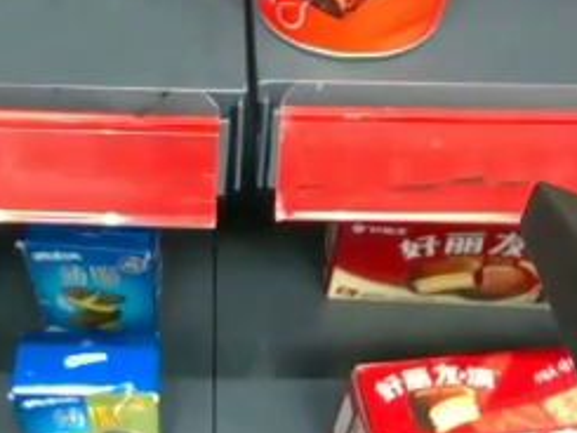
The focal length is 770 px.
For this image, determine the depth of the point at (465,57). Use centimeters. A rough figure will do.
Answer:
Approximately 27 cm.
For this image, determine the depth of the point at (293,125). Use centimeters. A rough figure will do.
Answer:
Approximately 26 cm.
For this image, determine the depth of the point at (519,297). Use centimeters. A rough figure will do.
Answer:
Approximately 69 cm.
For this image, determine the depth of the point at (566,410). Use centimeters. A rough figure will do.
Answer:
Approximately 53 cm.
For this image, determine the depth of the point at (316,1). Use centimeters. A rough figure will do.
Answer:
Approximately 26 cm.
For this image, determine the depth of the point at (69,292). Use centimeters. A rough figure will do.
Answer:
Approximately 57 cm.
